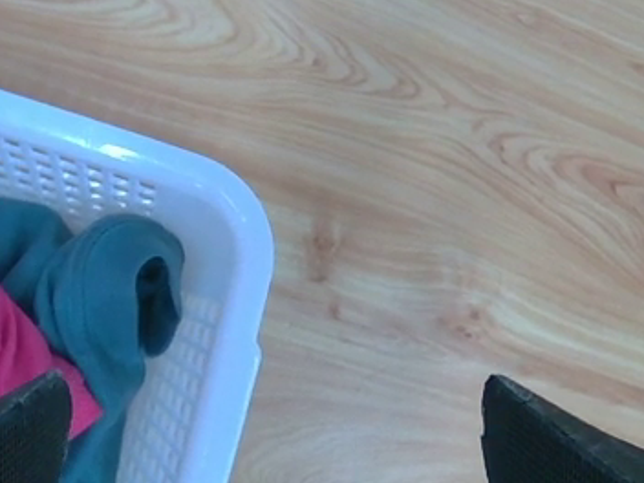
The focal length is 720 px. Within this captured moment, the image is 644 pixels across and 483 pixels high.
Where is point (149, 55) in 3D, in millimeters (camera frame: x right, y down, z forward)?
(-87, -93, 362)

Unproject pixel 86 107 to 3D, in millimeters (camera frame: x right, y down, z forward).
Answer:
(-117, -67, 355)

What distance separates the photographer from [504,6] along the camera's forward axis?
1.324ft

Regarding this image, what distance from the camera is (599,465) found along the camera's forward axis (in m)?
0.097

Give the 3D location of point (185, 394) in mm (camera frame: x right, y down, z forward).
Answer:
(-55, 62, 283)

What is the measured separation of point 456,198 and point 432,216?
0.055 ft

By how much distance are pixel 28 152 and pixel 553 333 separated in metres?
0.288

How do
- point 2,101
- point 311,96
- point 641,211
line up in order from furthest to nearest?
point 641,211 > point 311,96 > point 2,101

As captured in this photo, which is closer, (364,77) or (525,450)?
(525,450)

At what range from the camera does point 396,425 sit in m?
0.381

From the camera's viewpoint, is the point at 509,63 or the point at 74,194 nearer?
the point at 74,194

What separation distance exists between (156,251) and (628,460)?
212 mm

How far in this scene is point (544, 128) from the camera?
1.332 ft

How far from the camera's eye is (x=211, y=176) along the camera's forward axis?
0.261 m

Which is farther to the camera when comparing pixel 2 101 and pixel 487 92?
pixel 487 92

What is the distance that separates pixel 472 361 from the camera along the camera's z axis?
39.2cm

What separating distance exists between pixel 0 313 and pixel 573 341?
0.299 m

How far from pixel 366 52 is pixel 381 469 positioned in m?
0.222

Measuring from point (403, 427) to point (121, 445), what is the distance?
149mm

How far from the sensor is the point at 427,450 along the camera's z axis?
384mm

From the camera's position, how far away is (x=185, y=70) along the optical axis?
0.366 m

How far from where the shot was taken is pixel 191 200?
0.878 ft

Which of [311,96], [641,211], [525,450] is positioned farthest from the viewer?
[641,211]
